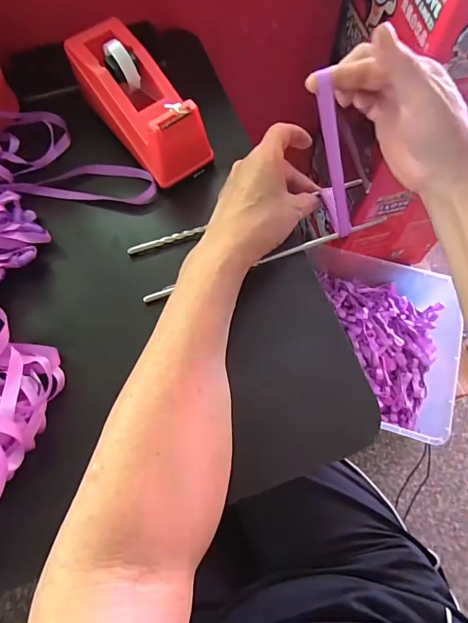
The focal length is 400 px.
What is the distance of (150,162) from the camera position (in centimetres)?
36.4

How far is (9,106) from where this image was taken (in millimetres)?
419

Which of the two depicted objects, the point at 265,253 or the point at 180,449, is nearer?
the point at 180,449

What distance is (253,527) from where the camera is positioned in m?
0.47

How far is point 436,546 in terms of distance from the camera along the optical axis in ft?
3.08

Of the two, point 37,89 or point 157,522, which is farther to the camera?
point 37,89

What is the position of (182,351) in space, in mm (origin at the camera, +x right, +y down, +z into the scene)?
(-34, 26, 264)

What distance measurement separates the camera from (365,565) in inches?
17.71

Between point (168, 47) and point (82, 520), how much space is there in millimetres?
467

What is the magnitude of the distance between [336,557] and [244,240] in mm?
383

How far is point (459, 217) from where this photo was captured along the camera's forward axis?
12.13 inches

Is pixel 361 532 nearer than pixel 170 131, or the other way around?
pixel 170 131

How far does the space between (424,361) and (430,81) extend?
1.890ft

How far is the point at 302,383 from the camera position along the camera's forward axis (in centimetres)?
30.7

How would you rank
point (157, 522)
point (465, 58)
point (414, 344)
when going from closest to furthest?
point (157, 522)
point (465, 58)
point (414, 344)

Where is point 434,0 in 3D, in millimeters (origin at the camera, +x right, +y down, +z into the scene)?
(190, -294, 382)

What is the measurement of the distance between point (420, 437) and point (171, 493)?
20.11 inches

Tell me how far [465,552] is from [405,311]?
24.17 inches

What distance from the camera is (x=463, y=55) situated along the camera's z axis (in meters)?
0.40

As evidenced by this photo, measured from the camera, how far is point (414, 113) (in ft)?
0.92

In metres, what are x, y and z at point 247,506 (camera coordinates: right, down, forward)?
(0.016, 0.231, 0.479)

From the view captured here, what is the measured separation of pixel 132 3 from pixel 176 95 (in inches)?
9.34

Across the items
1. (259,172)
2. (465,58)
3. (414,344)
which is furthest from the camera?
(414,344)
